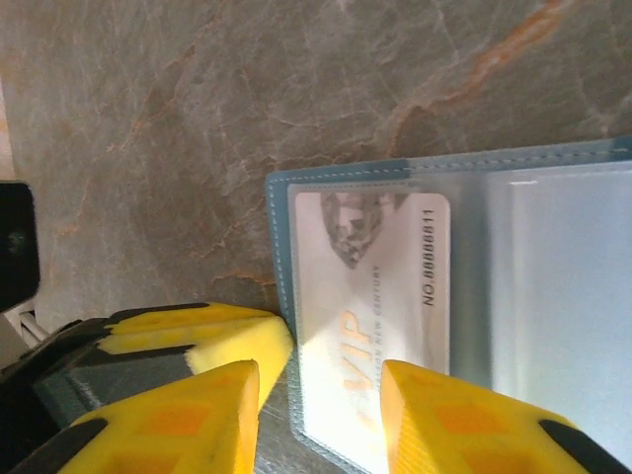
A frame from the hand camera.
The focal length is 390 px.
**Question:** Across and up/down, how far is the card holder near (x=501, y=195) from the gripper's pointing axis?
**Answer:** right 0.041 m / up 0.042 m

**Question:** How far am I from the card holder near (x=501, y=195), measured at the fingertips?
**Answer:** 0.061 m

